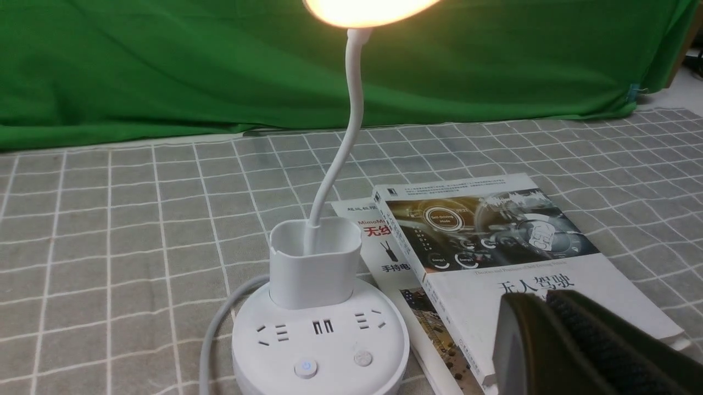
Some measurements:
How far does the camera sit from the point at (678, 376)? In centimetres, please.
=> Roughly 8.2 centimetres.
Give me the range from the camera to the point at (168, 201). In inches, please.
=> Roughly 20.8 inches.
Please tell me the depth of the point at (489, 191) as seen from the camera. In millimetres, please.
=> Roughly 544 millimetres.
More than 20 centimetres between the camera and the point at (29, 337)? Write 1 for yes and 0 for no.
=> 1
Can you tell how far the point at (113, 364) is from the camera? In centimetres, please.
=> Roughly 36.4 centimetres.
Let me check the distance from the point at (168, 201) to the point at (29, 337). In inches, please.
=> Roughly 7.5 inches.
